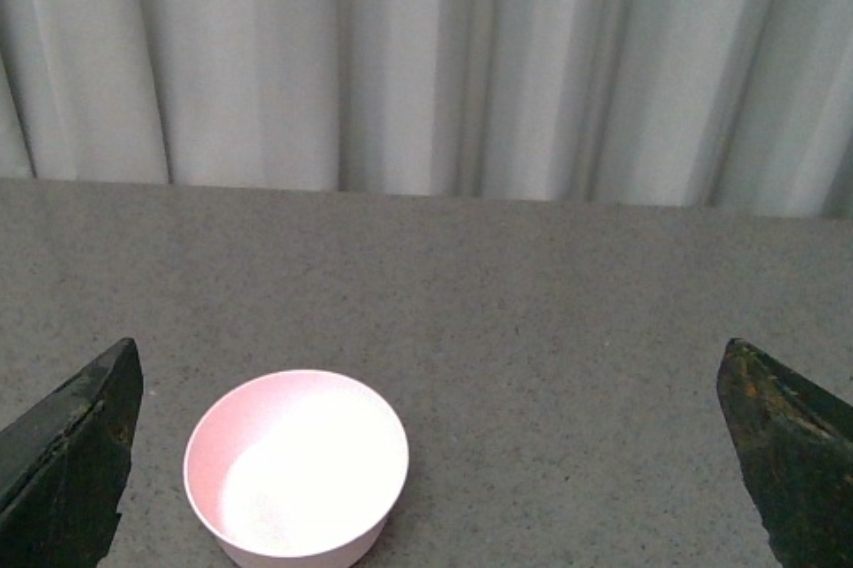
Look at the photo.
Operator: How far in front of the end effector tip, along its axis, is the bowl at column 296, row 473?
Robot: 0.210 meters.
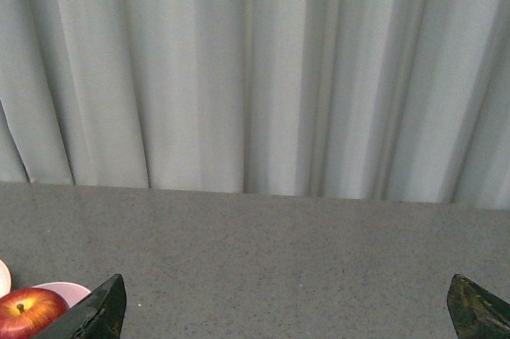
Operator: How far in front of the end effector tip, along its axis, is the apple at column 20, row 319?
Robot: 0.175 meters.
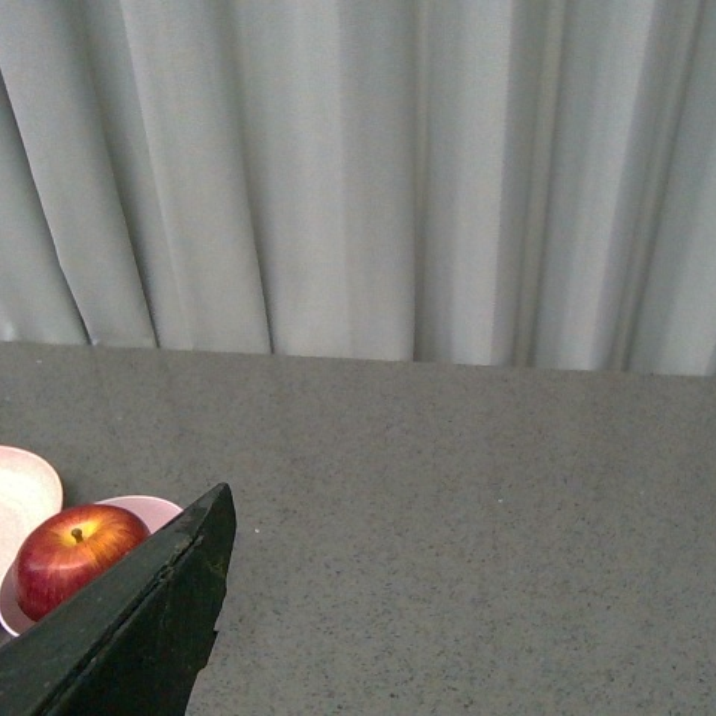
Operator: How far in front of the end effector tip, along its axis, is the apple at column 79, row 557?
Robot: 0.173 meters.
